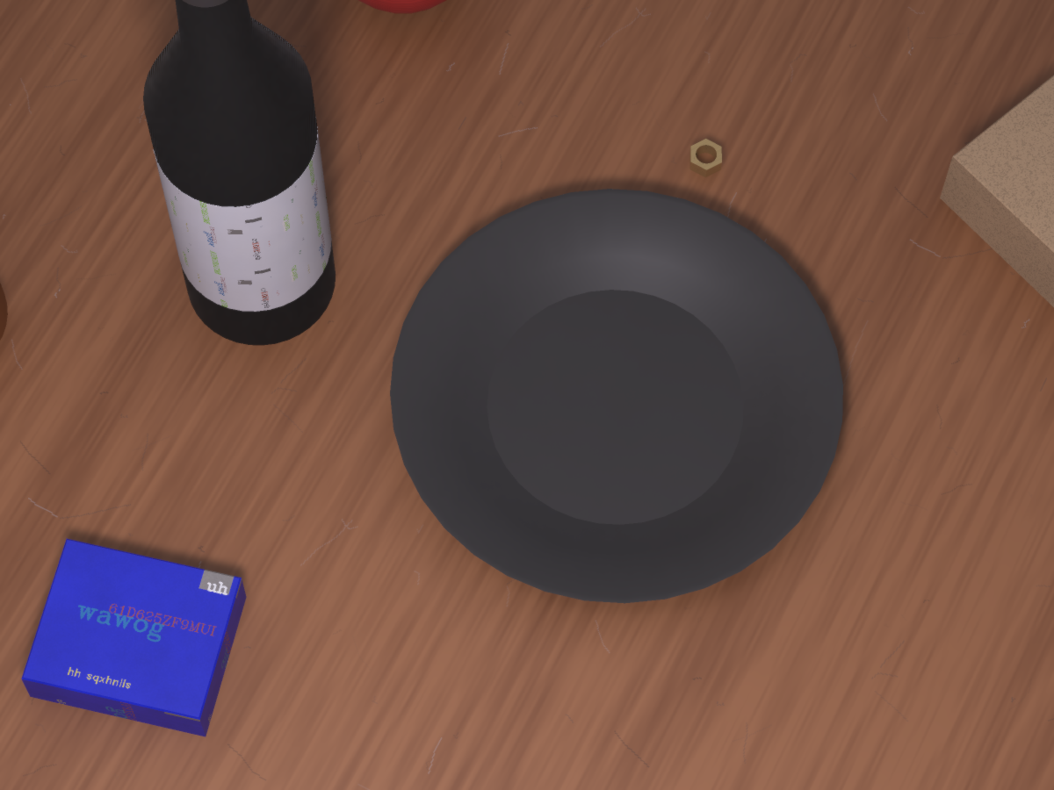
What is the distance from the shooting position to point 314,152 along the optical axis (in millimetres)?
1286

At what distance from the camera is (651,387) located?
1.397 meters

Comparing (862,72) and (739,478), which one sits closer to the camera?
(739,478)

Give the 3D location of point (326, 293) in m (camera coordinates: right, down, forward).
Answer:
(-0.101, -0.051, 1.405)

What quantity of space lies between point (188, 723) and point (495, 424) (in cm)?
21.5

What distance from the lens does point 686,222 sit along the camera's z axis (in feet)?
4.649

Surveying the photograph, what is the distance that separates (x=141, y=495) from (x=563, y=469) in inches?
8.19

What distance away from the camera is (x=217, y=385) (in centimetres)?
140.0

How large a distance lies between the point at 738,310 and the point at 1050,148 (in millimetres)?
176

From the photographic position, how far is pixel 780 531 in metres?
1.346

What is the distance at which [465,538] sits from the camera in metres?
1.343

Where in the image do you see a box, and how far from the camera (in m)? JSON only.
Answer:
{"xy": [134, 637], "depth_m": 1.316}

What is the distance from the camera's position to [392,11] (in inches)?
57.53

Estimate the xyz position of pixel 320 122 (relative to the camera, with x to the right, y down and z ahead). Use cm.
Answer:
(-10.8, -14.3, 146.2)

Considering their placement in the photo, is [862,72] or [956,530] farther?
[862,72]

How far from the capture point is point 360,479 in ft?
4.529

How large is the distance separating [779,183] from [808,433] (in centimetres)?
14.9

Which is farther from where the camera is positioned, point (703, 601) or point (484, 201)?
point (484, 201)
